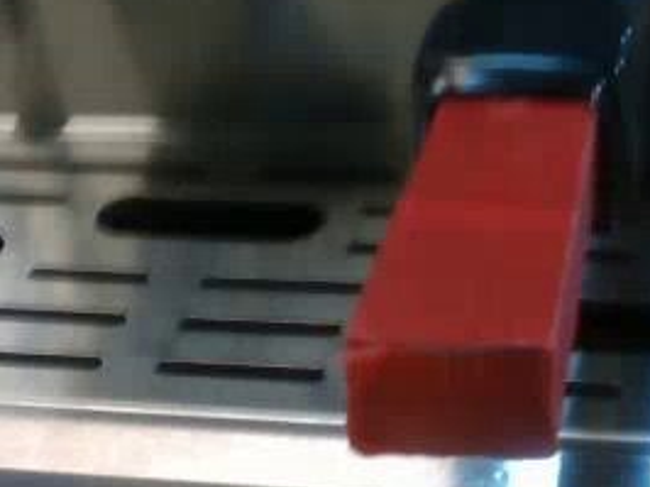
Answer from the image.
Depth comparison of the red block and the slotted drip tray: the farther is the slotted drip tray.
The real-world width of the red block is close to 0.021 metres.
The distance between the camera and the espresso machine comes out to 0.321 metres.
